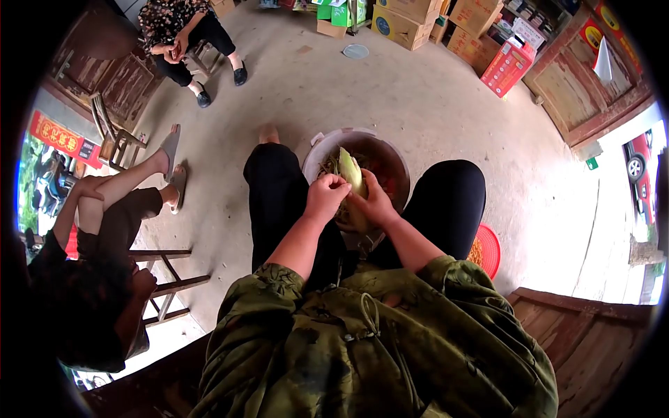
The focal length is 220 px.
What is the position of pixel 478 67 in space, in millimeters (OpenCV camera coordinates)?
(937, -962, 1077)

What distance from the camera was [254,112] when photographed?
1.006 m

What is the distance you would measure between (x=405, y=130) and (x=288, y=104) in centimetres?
60.7

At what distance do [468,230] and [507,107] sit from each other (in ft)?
4.214

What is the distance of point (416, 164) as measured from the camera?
970mm

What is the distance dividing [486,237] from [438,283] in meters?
0.730

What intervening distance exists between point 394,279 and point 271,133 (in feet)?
2.662

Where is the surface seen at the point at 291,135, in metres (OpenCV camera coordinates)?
(-0.261, -0.326, 0.972)

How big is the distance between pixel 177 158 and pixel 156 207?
377 millimetres

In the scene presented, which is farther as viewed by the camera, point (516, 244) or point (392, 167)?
point (516, 244)

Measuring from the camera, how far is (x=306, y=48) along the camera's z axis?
1.113 m

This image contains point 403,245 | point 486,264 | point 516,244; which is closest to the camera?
point 403,245

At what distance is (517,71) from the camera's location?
817 millimetres

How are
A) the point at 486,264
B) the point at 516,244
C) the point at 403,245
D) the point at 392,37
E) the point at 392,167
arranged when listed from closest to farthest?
the point at 403,245
the point at 392,167
the point at 486,264
the point at 516,244
the point at 392,37

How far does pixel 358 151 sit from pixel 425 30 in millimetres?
1081

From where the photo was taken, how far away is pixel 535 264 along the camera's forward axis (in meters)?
0.943

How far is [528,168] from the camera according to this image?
1.029 meters

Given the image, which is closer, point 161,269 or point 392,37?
point 161,269

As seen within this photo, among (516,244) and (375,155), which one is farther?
(516,244)

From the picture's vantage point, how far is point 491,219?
938 mm

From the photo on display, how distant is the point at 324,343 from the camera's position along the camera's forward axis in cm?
20.6

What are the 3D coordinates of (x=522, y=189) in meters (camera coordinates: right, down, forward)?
(1.085, -0.084, 0.994)

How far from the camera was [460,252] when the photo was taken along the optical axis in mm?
479
